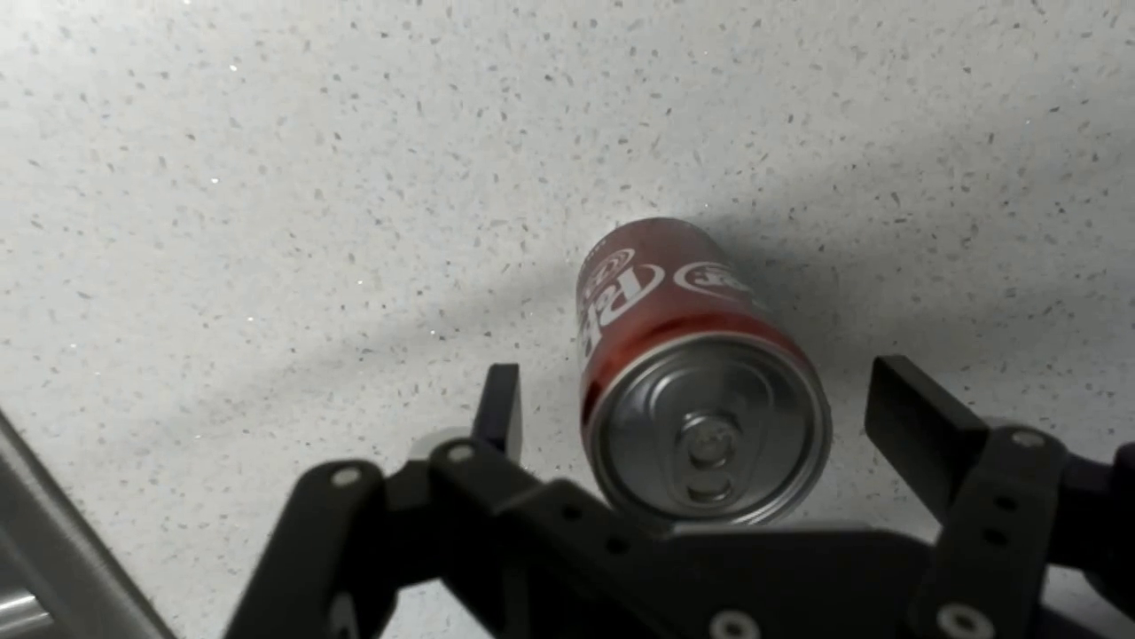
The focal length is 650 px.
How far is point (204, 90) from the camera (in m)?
0.21
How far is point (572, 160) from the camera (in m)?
0.22
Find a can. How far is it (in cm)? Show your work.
Pixel: (703, 402)
Endpoints: (581, 378), (812, 364)
Apparent size = sqrt((812 - 581)**2 + (378 - 364)**2) = 231 px
Real size ~ 5.1 cm
Distance = focal length * real size / apparent size = 650 * 5.1 / 231 = 14.4 cm
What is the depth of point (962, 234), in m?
0.23
